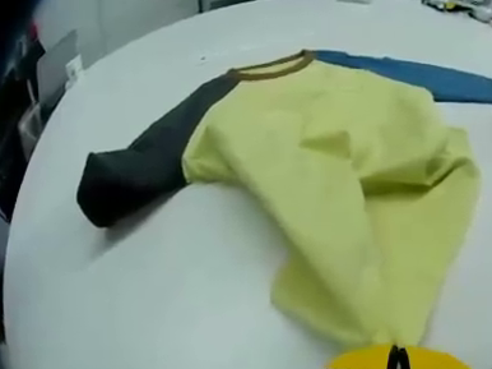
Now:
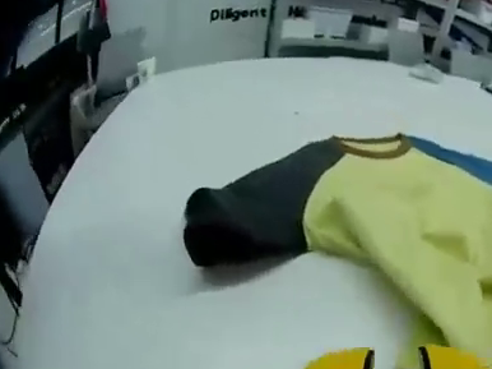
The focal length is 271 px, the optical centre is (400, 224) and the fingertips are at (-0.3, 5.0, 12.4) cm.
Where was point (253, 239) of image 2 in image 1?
[133, 187]
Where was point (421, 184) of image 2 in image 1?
[313, 93]
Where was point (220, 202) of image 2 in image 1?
[104, 161]
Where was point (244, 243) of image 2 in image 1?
[124, 192]
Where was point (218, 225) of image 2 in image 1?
[101, 182]
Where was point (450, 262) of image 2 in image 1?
[328, 164]
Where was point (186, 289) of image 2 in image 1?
[90, 252]
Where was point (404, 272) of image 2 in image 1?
[267, 185]
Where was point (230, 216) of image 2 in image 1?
[111, 171]
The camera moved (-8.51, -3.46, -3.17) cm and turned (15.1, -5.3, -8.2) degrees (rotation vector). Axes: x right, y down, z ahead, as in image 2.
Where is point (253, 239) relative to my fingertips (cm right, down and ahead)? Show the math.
Same point in image 1: (133, 187)
Lens distortion: too large to triangulate
Estimated depth ≈ 20.0 cm
Right of the camera ≈ -12.2 cm
Down from the camera ≈ 1.3 cm
From the fingertips = (right, down, depth) - fingertips = (-12.2, 1.3, 20.0) - (-0.3, 5.0, 12.4) = (-11.9, -3.7, 7.6) cm
Would closing now pinch that exact spot? no
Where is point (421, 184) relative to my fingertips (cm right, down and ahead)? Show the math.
Same point in image 1: (313, 93)
Lens distortion: too large to triangulate
Estimated depth ≈ 36.6 cm
Right of the camera = (x - centre x) · depth / focal length = (421 - 400) · 36.6 / 271 = 2.8 cm
Down from the camera = (y - centre y) · depth / focal length = (184 - 224) · 36.6 / 271 = -5.4 cm
From the fingertips = (right, down, depth) - fingertips = (2.8, -5.4, 36.6) - (-0.3, 5.0, 12.4) = (3.1, -10.4, 24.2) cm
Would closing now pinch that exact spot? no
